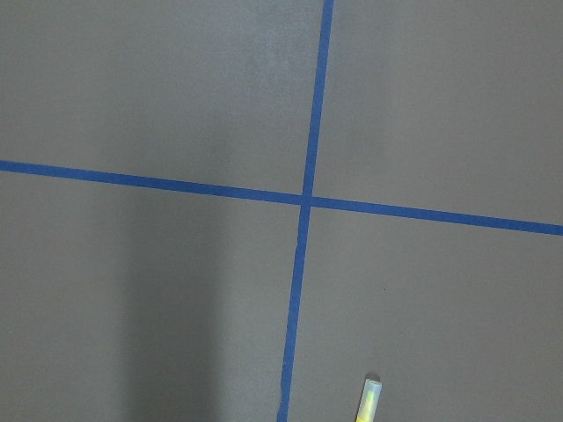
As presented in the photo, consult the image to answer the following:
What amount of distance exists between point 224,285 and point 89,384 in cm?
16.4

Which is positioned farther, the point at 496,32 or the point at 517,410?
the point at 496,32

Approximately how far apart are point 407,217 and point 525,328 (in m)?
0.169

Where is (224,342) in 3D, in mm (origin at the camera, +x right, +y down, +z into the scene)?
(-57, 134, 409)

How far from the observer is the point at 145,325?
0.407 m

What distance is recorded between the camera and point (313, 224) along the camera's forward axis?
1.387 ft

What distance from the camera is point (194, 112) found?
42.7 cm

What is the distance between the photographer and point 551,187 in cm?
43.8

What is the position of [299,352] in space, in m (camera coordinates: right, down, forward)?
(0.018, 0.146, 0.412)

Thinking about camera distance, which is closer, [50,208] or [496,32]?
[50,208]

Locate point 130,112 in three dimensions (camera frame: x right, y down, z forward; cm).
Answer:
(-15.8, -10.2, 42.3)

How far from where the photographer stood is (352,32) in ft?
1.449

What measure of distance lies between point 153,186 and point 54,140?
113 mm

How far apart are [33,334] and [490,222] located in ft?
1.579

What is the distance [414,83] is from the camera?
0.441 meters

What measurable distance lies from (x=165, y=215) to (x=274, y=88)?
17.7 centimetres

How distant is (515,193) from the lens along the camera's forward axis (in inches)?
17.17

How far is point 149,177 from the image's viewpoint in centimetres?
41.9

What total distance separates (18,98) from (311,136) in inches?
12.09

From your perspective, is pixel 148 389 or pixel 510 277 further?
pixel 510 277

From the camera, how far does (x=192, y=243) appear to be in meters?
0.415
